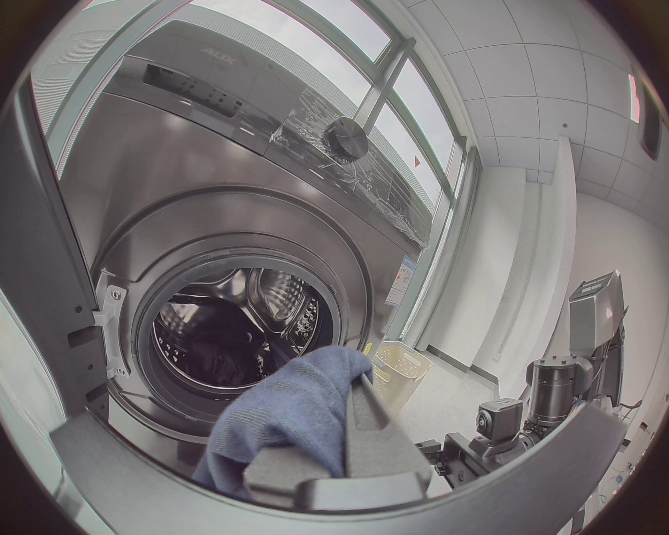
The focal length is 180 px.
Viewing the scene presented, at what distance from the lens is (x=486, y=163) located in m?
2.071

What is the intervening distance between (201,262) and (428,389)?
5.490ft

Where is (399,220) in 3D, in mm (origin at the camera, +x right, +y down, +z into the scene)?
(116, -83, 308)

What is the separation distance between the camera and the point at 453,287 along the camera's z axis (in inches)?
77.86

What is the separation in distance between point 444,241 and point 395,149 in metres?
1.235

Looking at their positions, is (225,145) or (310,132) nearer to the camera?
(225,145)

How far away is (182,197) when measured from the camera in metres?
0.138

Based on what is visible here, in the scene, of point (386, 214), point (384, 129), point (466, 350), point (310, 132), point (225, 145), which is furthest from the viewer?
point (466, 350)

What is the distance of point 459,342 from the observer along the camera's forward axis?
1775 mm

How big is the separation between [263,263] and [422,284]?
80.26 inches

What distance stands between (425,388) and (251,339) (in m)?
1.415

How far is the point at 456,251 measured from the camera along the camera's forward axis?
193.4cm

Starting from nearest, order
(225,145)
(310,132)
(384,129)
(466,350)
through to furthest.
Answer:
(225,145)
(310,132)
(384,129)
(466,350)

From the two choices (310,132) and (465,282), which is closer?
(310,132)

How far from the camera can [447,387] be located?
1.283 metres

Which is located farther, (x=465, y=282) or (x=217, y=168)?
(x=465, y=282)

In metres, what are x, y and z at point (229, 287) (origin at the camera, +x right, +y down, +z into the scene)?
(-0.283, 0.054, 0.446)

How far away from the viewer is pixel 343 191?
0.760 feet

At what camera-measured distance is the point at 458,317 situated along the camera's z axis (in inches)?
73.23

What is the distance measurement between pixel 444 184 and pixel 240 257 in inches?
94.08

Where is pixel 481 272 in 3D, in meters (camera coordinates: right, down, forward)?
(1.764, 0.071, 1.810)

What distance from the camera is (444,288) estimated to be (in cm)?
195.2

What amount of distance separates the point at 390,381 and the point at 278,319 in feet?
1.573
